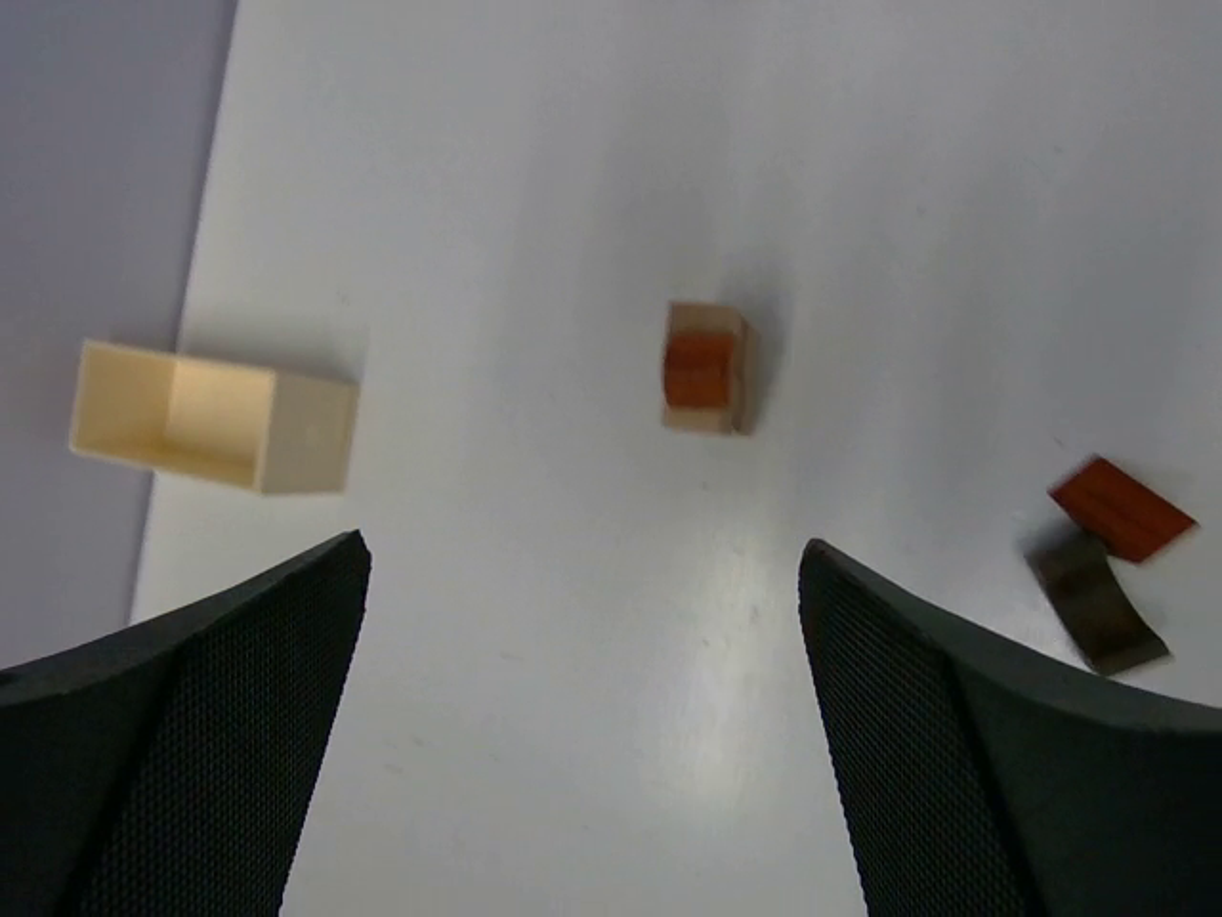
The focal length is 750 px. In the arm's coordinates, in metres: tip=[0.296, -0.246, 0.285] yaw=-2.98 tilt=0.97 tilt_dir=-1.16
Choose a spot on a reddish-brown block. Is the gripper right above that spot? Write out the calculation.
Reddish-brown block: pixel (1100, 497)
Going straight down, the gripper lands at: (776, 519)
Gap right in the picture ≈ 0.152 m
Gap up in the picture ≈ 0.013 m
Picture right, in the arm's axes = (cos(yaw), sin(yaw)) = (cos(-2.98), sin(-2.98)) = (-0.987, -0.161)
Picture up, in the arm's axes = (-sin(yaw), cos(yaw)) = (0.161, -0.987)
Move = gap right × picture right + gap up × picture up = 0.152 × (-0.987, -0.161) + 0.013 × (0.161, -0.987) = (-0.148, -0.037) m
Goal = tip + move = (0.296, -0.246) + (-0.148, -0.037) = (0.148, -0.283) m
Distance to move = √((-0.148)² + (-0.037)²) = 0.153 m
Lined up (within 0.02 m)? 0.153 ≥ 0.02, so no
